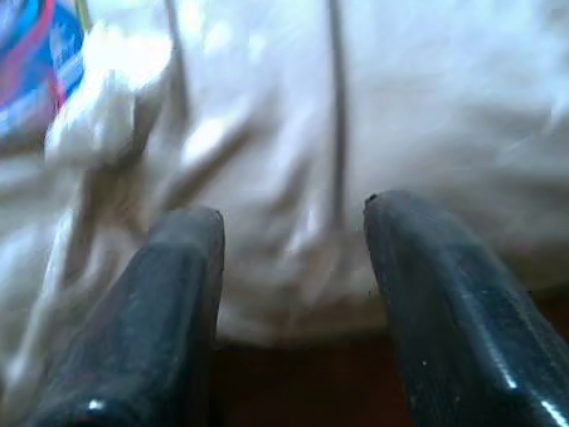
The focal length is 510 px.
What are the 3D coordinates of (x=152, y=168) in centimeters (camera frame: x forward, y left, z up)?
(27.4, 7.2, 2.5)

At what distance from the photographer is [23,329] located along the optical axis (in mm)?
281

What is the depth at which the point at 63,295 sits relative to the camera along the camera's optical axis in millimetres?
277

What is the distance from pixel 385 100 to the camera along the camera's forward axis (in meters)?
0.289

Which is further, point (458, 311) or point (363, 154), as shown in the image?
point (363, 154)

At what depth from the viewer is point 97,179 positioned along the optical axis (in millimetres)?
271

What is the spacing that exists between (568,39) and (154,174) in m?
0.256

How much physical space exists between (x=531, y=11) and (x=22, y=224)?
0.319 m

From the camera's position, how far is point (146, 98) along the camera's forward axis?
27.2cm

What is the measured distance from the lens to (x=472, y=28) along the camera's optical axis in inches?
11.65

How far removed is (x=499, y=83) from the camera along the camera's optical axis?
29.1cm

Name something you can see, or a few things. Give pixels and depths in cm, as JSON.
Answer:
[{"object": "white wad", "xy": [107, 110], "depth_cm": 25.6}]

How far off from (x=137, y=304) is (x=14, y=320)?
255 mm

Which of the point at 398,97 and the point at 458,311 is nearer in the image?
the point at 458,311

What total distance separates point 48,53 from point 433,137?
219mm

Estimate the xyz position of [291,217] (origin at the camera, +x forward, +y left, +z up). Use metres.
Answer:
(0.287, -0.004, -0.002)

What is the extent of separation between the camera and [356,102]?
0.288 metres
